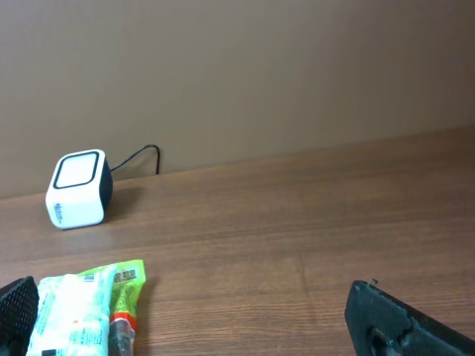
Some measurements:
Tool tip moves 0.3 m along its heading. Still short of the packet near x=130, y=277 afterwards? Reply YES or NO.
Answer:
NO
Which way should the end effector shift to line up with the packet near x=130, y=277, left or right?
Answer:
left
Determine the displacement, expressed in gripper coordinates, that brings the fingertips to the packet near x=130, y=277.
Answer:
left 0.068 m, down 0.172 m, forward 0.198 m
